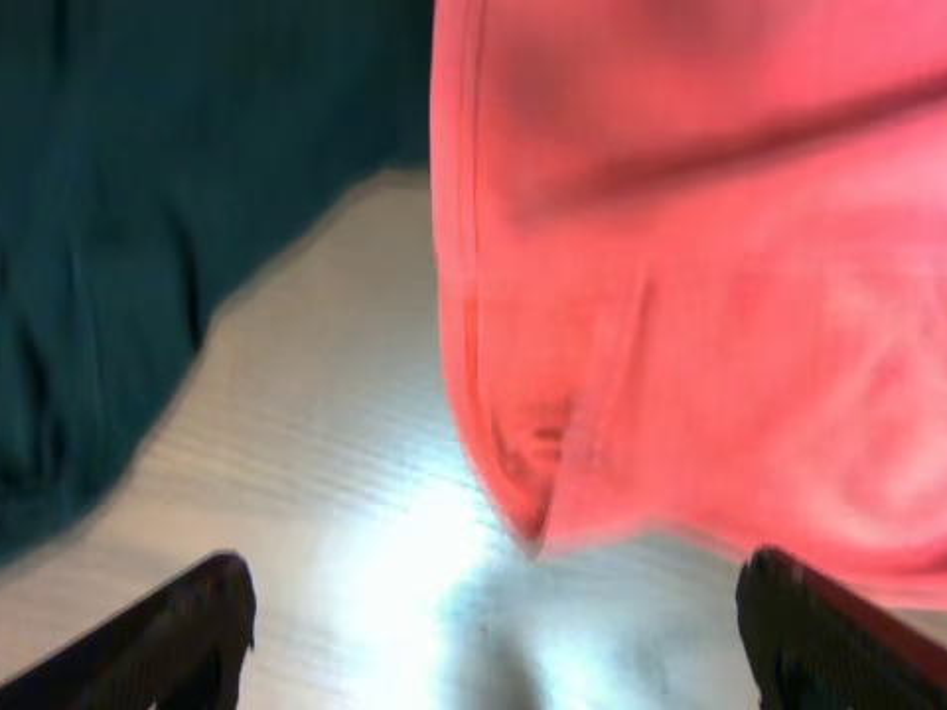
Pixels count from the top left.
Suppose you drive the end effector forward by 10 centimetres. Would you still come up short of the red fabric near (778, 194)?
yes
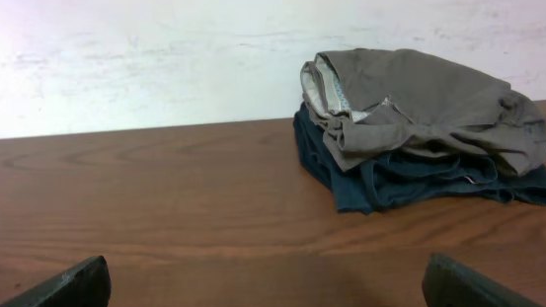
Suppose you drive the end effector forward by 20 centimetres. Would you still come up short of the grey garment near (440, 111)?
yes
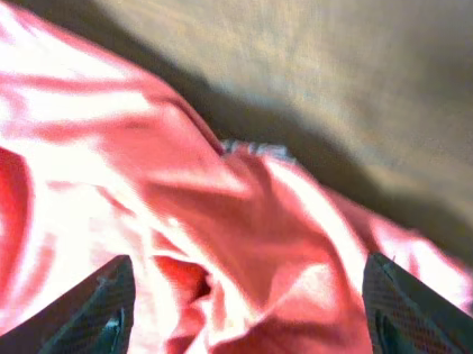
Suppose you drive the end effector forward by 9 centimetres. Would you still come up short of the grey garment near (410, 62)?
yes
